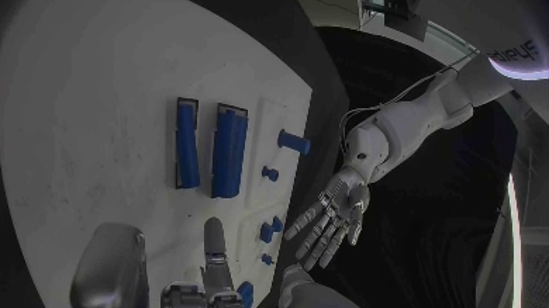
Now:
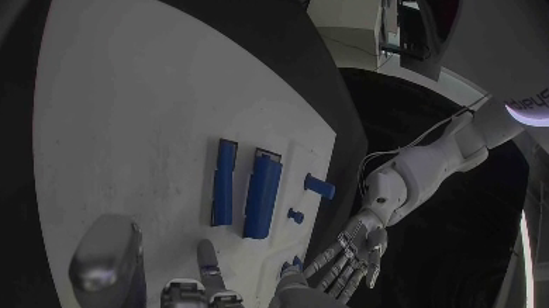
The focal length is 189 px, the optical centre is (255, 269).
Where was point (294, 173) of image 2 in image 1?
[266, 130]
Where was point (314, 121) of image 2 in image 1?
[286, 76]
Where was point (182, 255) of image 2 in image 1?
[150, 222]
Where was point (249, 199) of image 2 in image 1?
[216, 156]
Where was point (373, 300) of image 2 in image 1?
[356, 256]
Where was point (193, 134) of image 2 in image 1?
[152, 97]
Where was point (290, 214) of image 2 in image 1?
[265, 172]
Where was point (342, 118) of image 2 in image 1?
[319, 74]
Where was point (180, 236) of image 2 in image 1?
[147, 203]
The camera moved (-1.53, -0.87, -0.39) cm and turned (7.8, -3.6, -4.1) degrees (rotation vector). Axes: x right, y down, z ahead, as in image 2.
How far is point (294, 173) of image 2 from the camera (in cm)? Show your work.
Same point in image 1: (266, 130)
Lens distortion: too large to triangulate
Estimated depth ≈ 25.3 cm
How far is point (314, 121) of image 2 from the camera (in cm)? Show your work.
Same point in image 1: (286, 76)
Lens distortion: too large to triangulate
Estimated depth ≈ 25.2 cm
